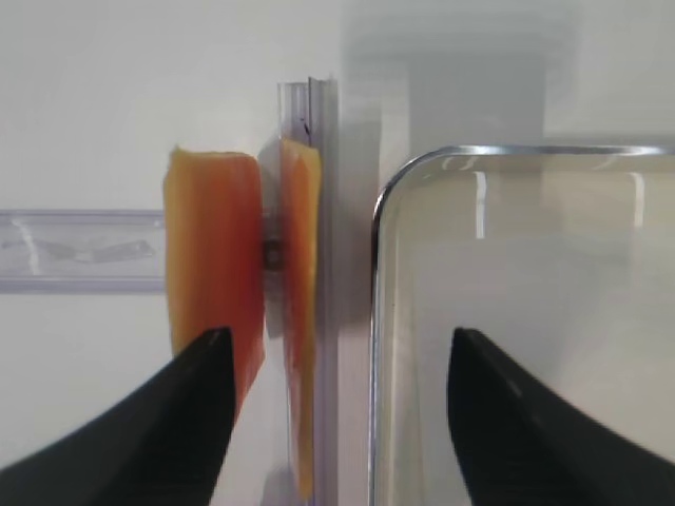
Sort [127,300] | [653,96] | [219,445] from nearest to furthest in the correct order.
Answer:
[219,445]
[653,96]
[127,300]

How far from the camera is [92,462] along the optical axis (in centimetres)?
6.7

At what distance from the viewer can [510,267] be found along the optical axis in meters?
0.210

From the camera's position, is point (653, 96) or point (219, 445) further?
point (653, 96)

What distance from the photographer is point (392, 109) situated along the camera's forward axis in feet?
0.649

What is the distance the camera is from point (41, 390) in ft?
0.754

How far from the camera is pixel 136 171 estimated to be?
20.7 centimetres

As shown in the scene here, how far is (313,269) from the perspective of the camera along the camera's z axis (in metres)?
0.120

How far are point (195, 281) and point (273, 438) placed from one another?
0.139 m

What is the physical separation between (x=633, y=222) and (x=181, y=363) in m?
0.182

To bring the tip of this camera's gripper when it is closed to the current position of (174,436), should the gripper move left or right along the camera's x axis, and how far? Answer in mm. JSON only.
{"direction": "left", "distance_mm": 27}

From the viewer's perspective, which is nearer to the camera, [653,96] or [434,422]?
[653,96]

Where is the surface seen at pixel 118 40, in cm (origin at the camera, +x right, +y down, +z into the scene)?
(-8.3, -7.1, 19.6)

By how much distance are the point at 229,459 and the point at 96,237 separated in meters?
0.114

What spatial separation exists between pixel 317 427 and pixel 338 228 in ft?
0.293

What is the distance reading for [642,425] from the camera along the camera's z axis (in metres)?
0.222

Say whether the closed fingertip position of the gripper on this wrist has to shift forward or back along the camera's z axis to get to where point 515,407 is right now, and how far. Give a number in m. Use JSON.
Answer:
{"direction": "back", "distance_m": 0.038}

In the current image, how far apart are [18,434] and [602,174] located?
27.3cm

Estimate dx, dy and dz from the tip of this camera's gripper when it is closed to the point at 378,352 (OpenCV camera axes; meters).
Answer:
(0.016, 0.024, 0.096)

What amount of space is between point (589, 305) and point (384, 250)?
86mm

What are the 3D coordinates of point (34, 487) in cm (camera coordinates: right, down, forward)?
(-3.5, 3.0, 6.1)

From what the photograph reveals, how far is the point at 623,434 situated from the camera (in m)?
0.223

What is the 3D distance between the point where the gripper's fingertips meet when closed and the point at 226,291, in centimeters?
3.8

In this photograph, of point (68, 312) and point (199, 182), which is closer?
point (199, 182)

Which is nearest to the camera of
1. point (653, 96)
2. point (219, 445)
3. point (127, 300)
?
point (219, 445)

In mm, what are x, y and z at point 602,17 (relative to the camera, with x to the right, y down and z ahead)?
(95, -76, 188)

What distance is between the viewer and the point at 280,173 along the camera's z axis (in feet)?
0.666
